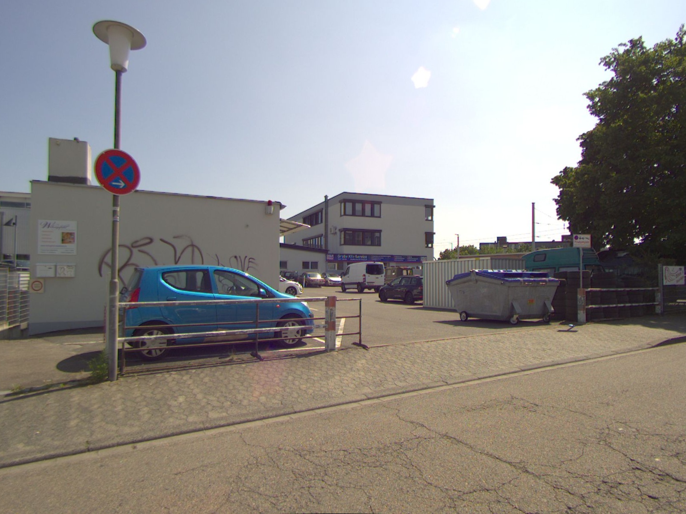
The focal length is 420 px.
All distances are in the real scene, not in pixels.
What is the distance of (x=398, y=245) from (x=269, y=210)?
43340 millimetres

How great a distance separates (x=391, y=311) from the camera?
15.2m

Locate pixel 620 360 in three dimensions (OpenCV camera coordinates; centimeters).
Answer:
(474, 170, 729)

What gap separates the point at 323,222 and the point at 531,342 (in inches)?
1943

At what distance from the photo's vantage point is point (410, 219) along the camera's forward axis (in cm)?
5501

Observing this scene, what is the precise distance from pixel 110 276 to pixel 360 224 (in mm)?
42779

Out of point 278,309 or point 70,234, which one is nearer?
point 278,309

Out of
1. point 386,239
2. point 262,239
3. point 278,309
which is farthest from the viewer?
point 386,239

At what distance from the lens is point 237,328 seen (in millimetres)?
6670

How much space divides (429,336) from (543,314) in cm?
506

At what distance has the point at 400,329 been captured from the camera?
1005 centimetres

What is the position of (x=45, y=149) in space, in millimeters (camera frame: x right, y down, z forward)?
(-7298, -2527, 10245)

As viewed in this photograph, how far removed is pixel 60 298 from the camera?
10.1 metres

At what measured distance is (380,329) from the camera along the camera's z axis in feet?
32.1

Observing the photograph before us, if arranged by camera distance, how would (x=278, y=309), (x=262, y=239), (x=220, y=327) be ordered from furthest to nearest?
1. (x=262, y=239)
2. (x=278, y=309)
3. (x=220, y=327)

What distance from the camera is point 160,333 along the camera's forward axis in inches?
259

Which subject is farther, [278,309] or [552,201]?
[552,201]

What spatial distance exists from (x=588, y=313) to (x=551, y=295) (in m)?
1.11

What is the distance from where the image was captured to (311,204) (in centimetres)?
6229

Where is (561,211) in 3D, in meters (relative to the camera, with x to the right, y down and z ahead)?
(11.42, -2.30, 22.24)

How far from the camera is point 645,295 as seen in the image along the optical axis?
48.5 ft

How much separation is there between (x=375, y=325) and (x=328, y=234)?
45.3m
